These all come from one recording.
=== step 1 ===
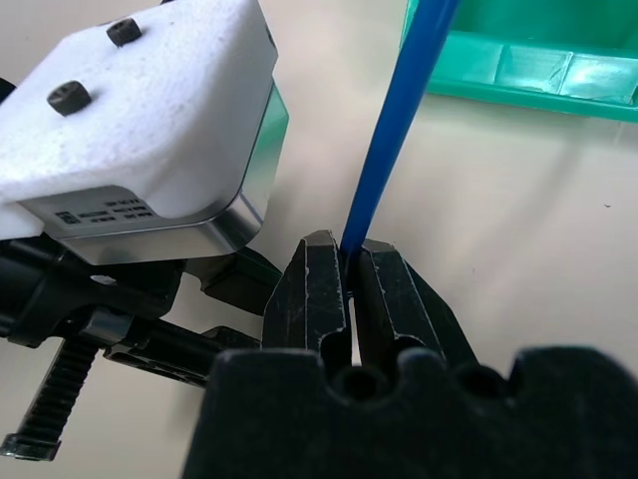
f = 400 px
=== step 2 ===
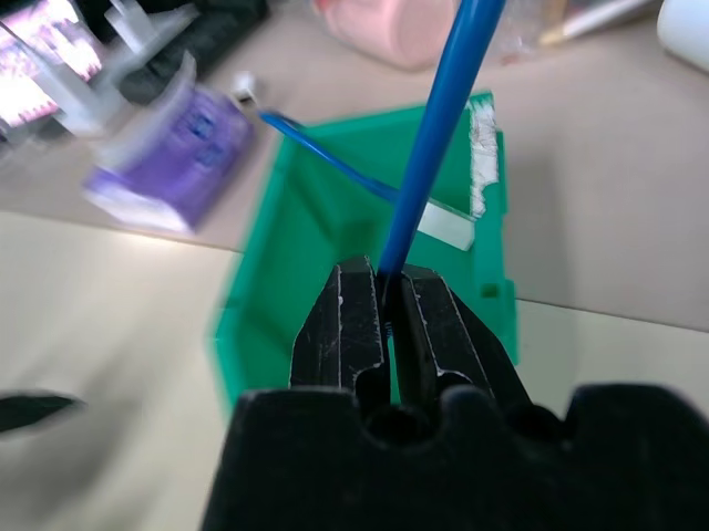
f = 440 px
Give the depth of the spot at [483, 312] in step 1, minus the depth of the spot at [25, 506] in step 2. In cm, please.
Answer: -11.2cm
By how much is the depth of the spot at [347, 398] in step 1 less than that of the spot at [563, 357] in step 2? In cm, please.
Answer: 14.9cm
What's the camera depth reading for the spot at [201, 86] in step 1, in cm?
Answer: 5.6cm
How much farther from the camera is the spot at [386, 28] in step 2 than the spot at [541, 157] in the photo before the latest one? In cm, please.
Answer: 13.7cm
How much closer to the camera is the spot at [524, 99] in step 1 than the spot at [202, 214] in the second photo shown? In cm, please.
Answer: 19.2cm
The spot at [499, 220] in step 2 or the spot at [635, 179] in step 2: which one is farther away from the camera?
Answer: The spot at [635, 179] in step 2
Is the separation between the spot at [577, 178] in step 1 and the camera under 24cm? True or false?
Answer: True
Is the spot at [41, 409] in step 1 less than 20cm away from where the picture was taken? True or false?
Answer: True
